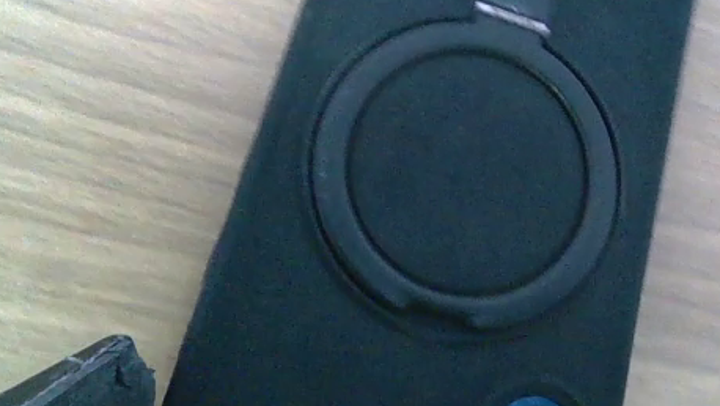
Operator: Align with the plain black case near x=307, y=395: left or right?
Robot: left
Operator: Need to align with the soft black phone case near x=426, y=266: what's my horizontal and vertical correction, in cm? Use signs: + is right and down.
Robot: (-0.3, -0.8)
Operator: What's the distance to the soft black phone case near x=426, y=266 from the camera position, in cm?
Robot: 10.6
